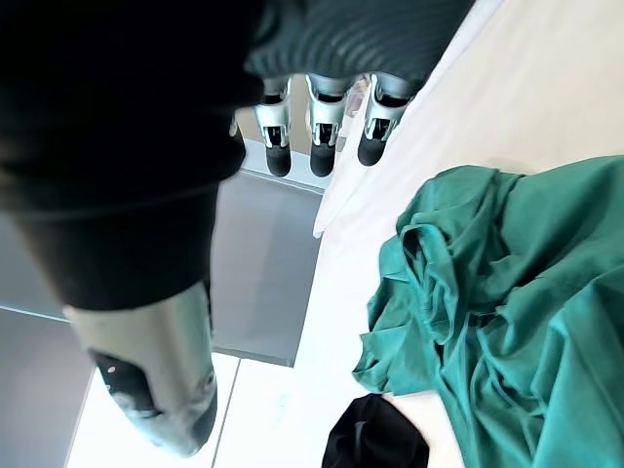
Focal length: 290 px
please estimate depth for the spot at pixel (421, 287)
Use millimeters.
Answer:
287
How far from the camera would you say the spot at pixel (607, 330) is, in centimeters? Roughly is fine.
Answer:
13
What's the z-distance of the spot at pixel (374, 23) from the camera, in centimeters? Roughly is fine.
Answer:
6
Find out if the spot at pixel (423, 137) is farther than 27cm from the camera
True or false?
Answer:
true
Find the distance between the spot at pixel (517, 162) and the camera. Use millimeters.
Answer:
278
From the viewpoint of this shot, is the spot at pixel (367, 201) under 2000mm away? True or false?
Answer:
true
